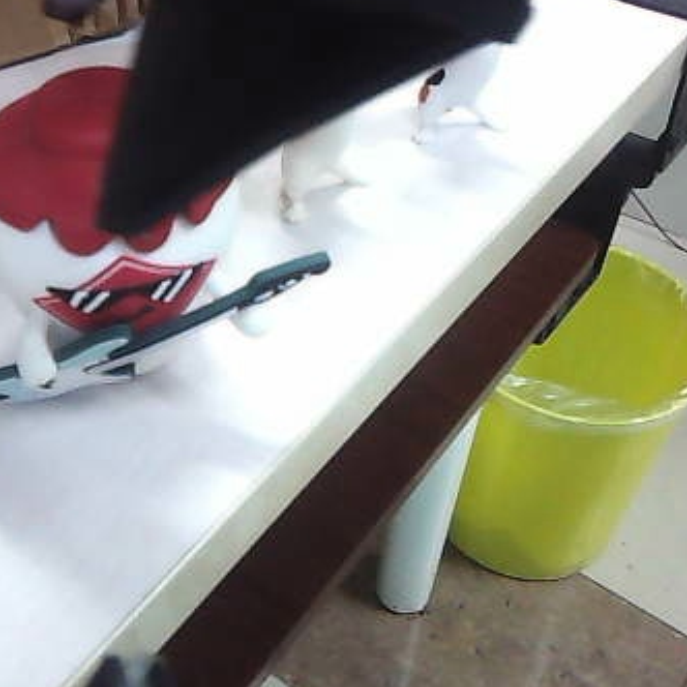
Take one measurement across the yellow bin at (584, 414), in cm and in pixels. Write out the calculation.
True size ~ 34.2 cm
Edges: (489, 569), (672, 273)
Size in the image = sqrt((672 - 489)**2 + (569 - 273)**2) = 348 px
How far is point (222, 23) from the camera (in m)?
0.151
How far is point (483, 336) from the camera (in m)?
0.351
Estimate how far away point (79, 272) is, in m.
0.207
